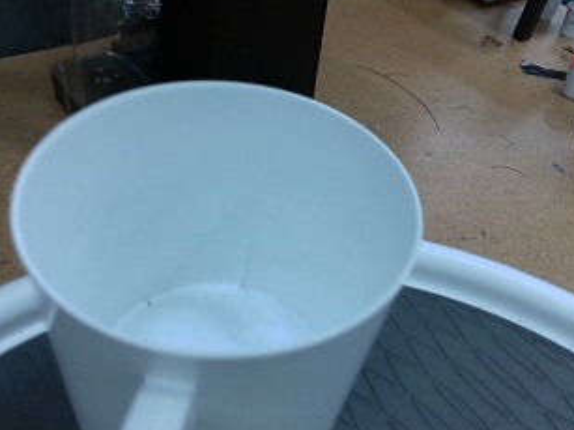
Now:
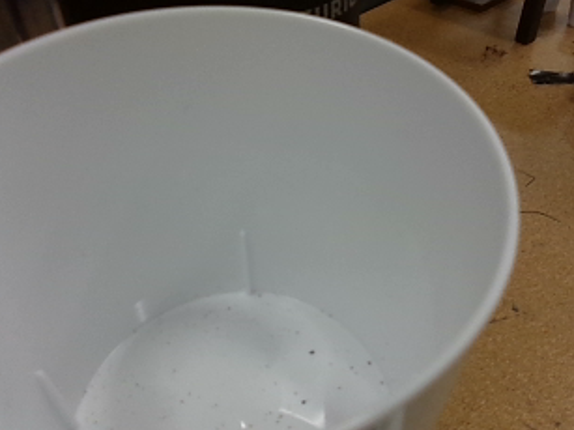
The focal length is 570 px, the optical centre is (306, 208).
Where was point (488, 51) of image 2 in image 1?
[487, 40]
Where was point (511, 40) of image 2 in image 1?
[509, 35]
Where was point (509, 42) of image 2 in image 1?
[507, 36]
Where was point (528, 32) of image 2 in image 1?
[524, 32]
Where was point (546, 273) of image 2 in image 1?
[513, 213]
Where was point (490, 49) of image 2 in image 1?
[489, 39]
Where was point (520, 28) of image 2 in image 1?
[518, 28]
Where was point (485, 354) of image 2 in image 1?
hidden
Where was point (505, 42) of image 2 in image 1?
[503, 35]
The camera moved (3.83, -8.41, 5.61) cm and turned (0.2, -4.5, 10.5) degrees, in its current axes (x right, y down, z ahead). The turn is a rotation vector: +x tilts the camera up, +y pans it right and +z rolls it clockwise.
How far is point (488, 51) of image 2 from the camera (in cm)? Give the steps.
Match in image 1: (487, 40)
Lens distortion: small
Corrected for the turn = (487, 40) rotated by (-0.2, 4.5, -10.5) degrees = (502, 3)
Shift in y = 3 − 51 = -48 px
Pixels from centre = 3 − 208 = -205 px
Depth = (focal length × move down − pixels from centre × move ahead) ÷ shift = (570 × (-8.41) − (-205) × 5.61) ÷ (-48) = (-4793.7 − (-1150.05)) ÷ (-48) = -3643.65 ÷ (-48) = 75.9 cm
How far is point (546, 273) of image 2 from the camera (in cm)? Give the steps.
Match in image 1: (513, 213)
Lens distortion: small
Corrected for the turn = (513, 213) rotated by (-0.2, 4.5, -10.5) degrees = (563, 172)
Shift in y = 172 − 273 = -101 px
Pixels from centre = 172 − 208 = -36 px
Depth = (focal length × move down − pixels from centre × move ahead) ÷ shift = (570 × (-8.41) − (-36) × 5.61) ÷ (-101) = (-4793.7 − (-201.96)) ÷ (-101) = -4591.74 ÷ (-101) = 45.5 cm
